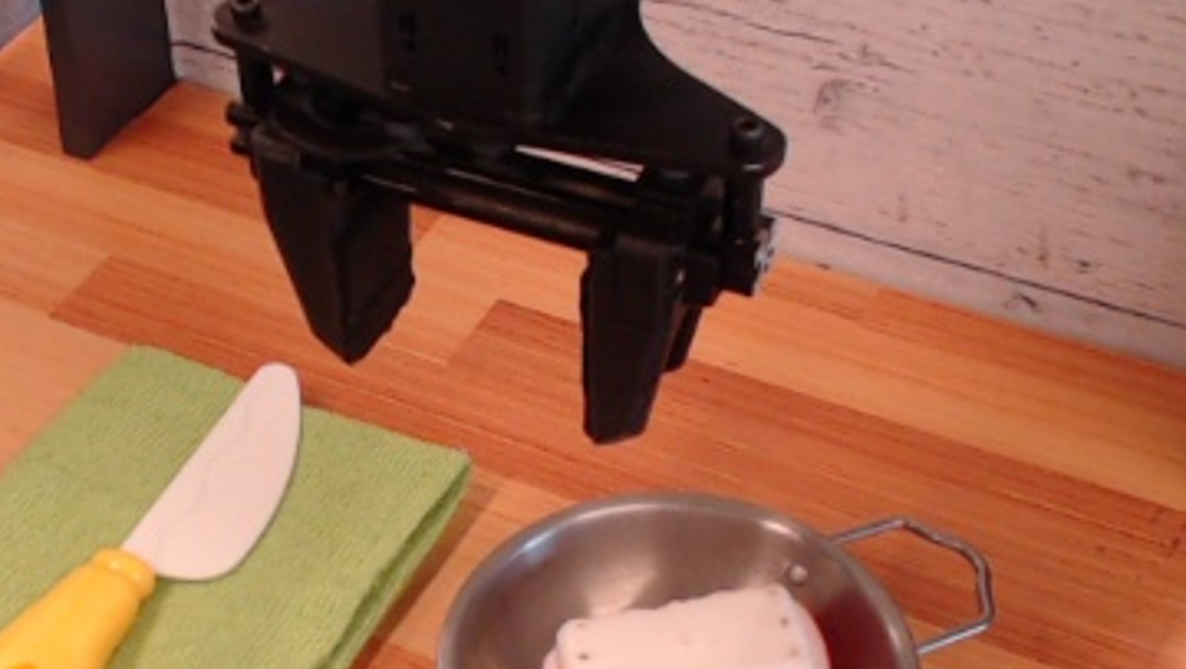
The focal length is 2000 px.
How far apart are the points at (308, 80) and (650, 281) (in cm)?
7.3
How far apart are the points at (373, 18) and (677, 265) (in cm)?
7.0
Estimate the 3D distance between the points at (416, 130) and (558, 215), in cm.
3.2
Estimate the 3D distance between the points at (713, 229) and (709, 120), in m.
0.019
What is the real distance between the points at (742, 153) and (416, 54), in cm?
5.4
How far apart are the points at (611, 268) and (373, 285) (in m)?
0.066
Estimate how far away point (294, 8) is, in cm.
34.8
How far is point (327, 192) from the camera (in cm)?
35.1
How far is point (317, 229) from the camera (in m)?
0.356
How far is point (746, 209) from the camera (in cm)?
32.5
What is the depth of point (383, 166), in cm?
35.2
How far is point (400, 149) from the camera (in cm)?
34.9
